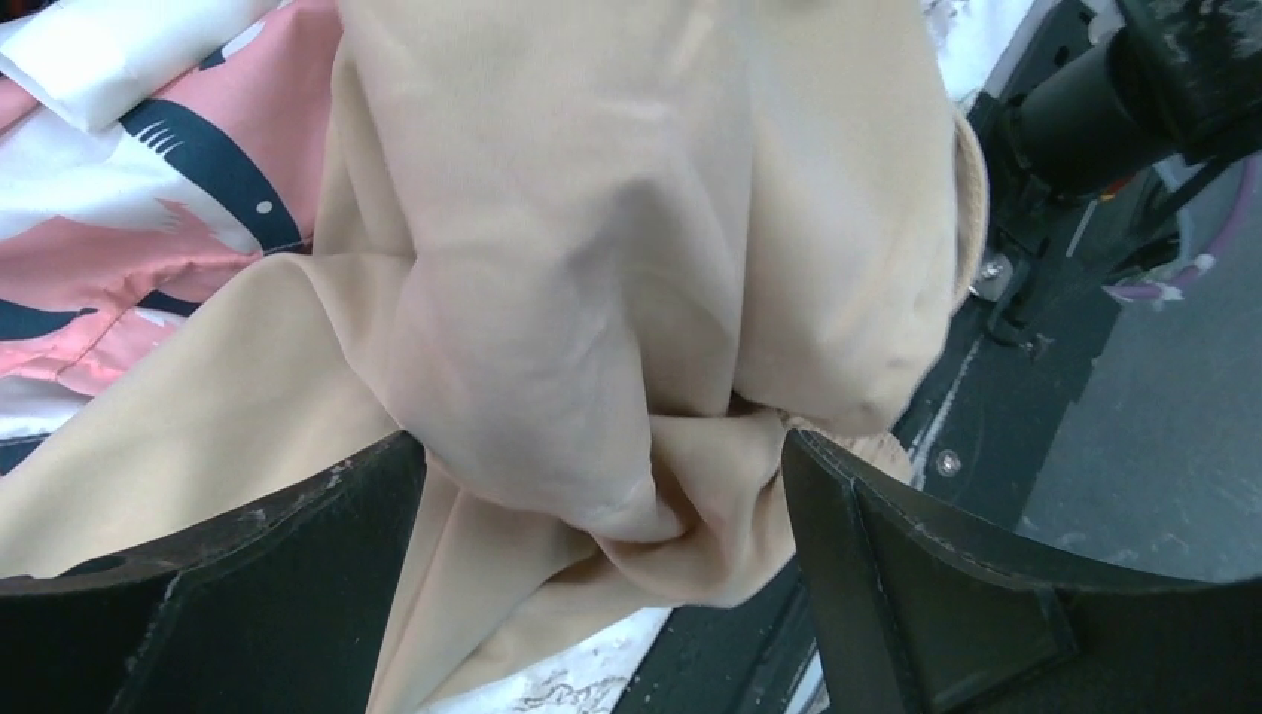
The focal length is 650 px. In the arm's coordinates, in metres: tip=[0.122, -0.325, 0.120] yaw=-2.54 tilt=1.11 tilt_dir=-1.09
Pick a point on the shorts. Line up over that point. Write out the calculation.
Shorts: pixel (596, 299)
Going straight down, the gripper lands at: (605, 446)
Offset right in the picture ≈ -0.009 m
Offset up in the picture ≈ 0.023 m
Picture right, in the arm's axes = (cos(yaw), sin(yaw)) = (cos(-2.54), sin(-2.54)) = (-0.824, -0.566)
Picture up, in the arm's axes = (-sin(yaw), cos(yaw)) = (0.566, -0.824)
Move = offset right × picture right + offset up × picture up = -0.009 × (-0.824, -0.566) + 0.023 × (0.566, -0.824) = (0.020, -0.014) m
Target = tip + move = (0.122, -0.325) + (0.020, -0.014) = (0.142, -0.339) m
Length of the move = √(0.020² + (-0.014)²) = 0.024 m
Lined up before moving (within 0.02 m)? 0.024 ≥ 0.02, so no
